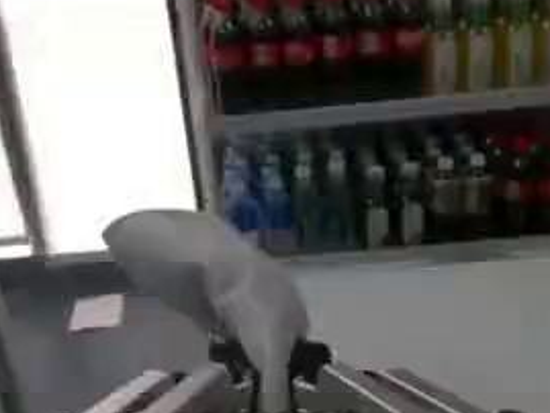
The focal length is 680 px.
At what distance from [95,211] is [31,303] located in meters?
0.366

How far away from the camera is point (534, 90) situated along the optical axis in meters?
1.358

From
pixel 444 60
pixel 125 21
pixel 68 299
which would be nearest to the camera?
pixel 444 60

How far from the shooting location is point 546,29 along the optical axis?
1341 mm

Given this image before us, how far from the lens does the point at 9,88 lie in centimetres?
194.2

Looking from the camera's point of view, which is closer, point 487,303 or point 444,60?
point 487,303

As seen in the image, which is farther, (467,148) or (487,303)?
(467,148)

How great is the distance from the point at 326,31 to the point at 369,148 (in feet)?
1.052

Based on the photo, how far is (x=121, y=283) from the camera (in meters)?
2.173

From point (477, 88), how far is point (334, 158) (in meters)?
0.320

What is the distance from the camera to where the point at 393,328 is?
1.967ft

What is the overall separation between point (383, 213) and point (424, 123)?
0.280 metres

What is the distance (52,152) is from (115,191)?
23.0 centimetres

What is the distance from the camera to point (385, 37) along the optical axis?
1333 millimetres

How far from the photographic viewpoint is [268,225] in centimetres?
147.1

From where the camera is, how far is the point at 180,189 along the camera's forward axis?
2109mm

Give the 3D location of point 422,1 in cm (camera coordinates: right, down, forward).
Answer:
(28.9, -40.7, 134.6)

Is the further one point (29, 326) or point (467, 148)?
point (29, 326)

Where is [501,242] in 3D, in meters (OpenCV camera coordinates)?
(0.481, 0.075, 1.480)

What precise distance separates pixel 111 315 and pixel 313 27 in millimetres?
1133

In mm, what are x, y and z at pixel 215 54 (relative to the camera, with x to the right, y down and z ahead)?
(-121, -306, 1341)

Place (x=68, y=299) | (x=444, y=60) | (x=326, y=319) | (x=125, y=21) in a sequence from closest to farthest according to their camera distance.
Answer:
(x=326, y=319) → (x=444, y=60) → (x=125, y=21) → (x=68, y=299)

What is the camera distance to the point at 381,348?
57.7 cm
